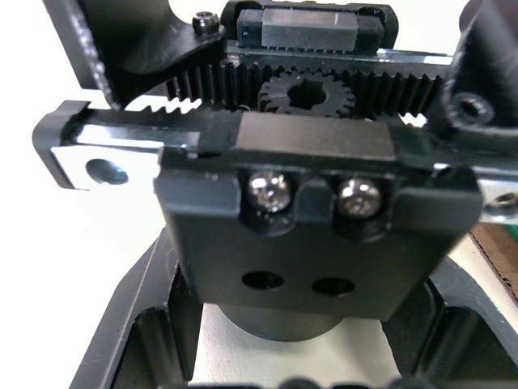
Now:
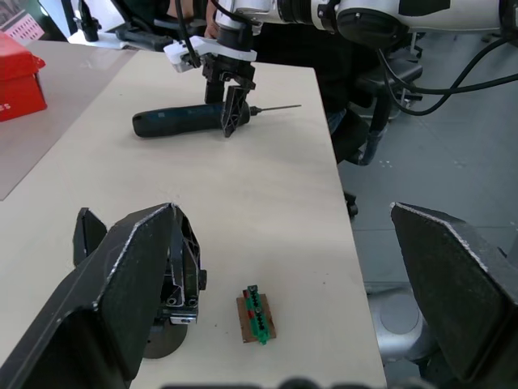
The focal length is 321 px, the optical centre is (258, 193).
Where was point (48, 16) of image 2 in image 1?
out of view
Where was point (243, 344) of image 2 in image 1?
out of view
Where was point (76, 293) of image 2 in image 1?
on the gripper
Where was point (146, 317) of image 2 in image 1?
on the gripper
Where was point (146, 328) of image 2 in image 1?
on the gripper
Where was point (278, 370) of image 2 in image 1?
out of view
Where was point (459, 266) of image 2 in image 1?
on the gripper
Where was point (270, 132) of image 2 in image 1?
out of view
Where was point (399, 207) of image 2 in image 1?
on the gripper
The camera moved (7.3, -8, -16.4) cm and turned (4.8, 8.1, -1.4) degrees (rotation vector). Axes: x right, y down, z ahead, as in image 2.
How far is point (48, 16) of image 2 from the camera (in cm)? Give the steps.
Same point in image 1: out of view, so can't triangulate
Depth by eye ≈ 95.3 cm
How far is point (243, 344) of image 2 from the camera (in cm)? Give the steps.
Same point in image 1: out of view, so can't triangulate
Depth by eye ≈ 25.9 cm
